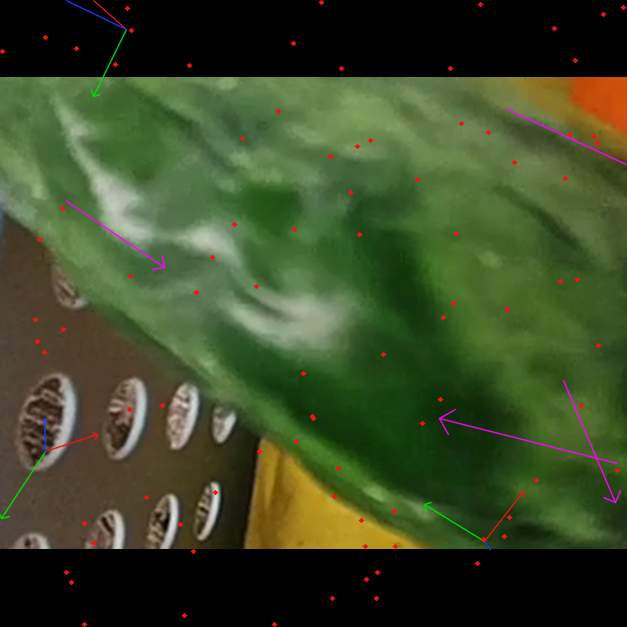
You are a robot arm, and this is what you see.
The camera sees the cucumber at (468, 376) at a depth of 0.038 metres.
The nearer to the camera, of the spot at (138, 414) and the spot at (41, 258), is the spot at (41, 258).
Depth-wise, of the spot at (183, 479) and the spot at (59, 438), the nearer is the spot at (59, 438).
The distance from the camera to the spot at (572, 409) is 0.038 metres.
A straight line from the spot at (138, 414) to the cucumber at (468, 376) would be 0.049 metres long.
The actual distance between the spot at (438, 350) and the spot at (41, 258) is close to 0.035 metres.
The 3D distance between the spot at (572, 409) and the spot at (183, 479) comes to 0.063 metres.
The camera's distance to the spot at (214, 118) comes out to 0.038 metres.
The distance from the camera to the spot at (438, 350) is 0.038 metres.
